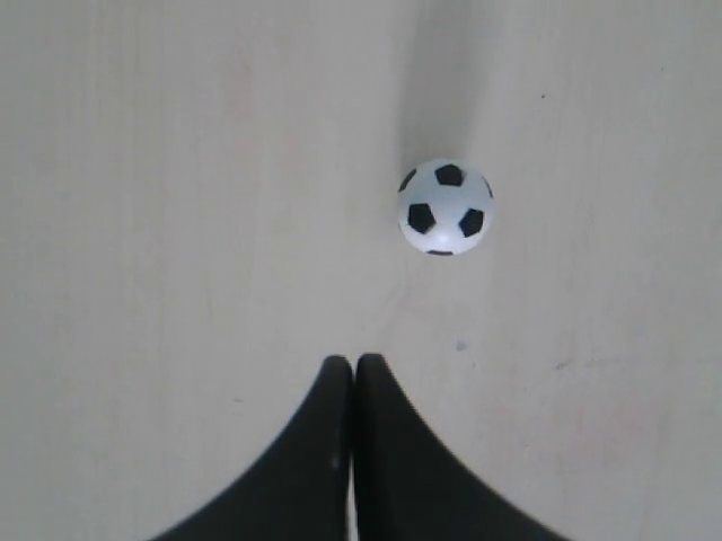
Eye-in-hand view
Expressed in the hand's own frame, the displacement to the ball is 3.1 centimeters right, 2.2 centimeters up and 8.2 centimeters forward.
